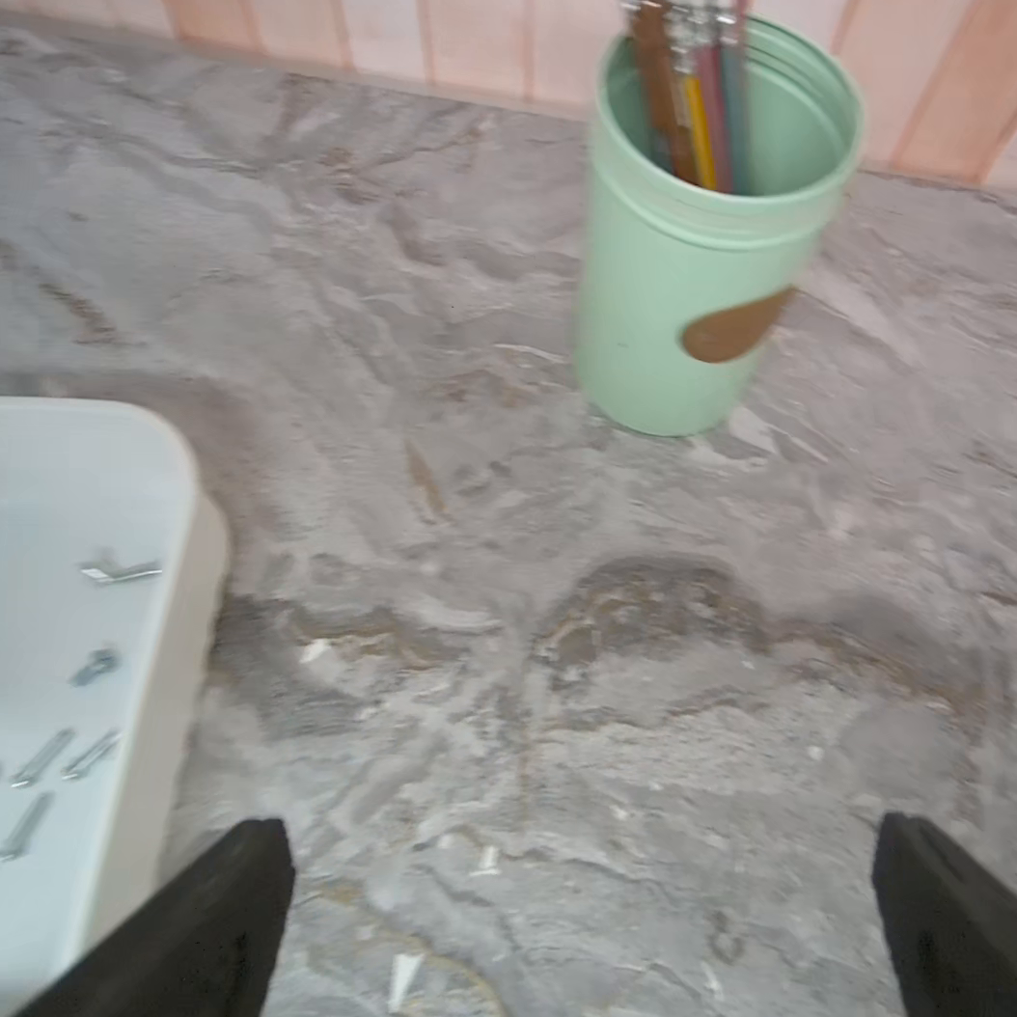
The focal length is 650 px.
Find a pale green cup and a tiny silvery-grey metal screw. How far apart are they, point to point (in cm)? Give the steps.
Pale green cup: at (693, 252), depth ≈ 25.6 cm
Tiny silvery-grey metal screw: at (17, 842), depth ≈ 27.0 cm
Difference across the image ≈ 36.0 cm
Depth difference = 27.0 - 25.6 = 1.4 cm
Distance = √(difference across the image² + depth difference²) = √(36.0² + 1.4²) = 36.0 cm
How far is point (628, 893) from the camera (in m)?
0.279
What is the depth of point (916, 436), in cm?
38.4
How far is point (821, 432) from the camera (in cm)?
38.1
